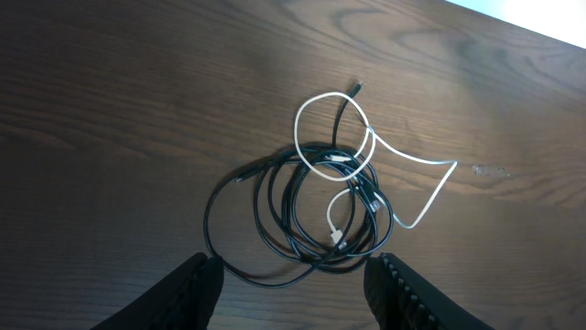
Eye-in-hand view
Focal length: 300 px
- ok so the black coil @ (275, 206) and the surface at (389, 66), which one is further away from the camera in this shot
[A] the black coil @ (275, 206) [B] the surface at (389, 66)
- [B]
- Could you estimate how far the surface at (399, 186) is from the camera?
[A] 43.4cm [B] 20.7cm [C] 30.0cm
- [A]
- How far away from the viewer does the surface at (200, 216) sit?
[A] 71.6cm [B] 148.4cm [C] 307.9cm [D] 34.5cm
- [D]
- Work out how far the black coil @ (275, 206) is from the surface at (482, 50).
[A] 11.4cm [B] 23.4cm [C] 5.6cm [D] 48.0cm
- [D]
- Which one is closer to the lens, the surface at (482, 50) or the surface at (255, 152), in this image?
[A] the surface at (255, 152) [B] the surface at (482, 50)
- [A]
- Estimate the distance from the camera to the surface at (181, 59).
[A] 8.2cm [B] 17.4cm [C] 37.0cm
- [C]
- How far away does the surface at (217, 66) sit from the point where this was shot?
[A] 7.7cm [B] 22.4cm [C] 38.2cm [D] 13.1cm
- [C]
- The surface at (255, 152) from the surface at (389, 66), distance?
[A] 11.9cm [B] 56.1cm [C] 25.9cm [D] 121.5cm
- [C]
